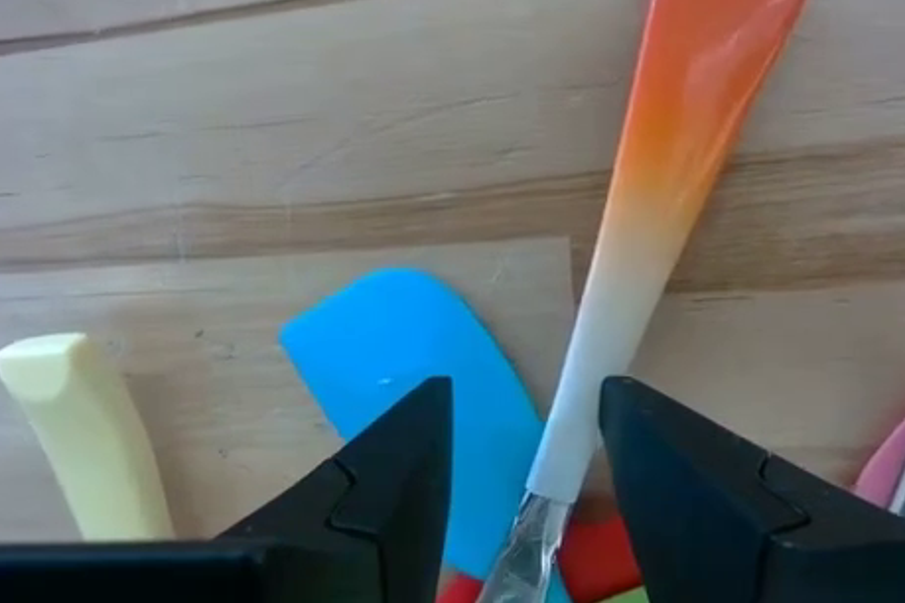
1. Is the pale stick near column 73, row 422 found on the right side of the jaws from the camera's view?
No.
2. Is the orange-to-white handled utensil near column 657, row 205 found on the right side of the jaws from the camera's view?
Yes.
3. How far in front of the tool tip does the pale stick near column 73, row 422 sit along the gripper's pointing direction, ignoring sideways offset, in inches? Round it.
1 in.
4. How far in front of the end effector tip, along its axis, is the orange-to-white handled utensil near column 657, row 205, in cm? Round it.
1 cm.
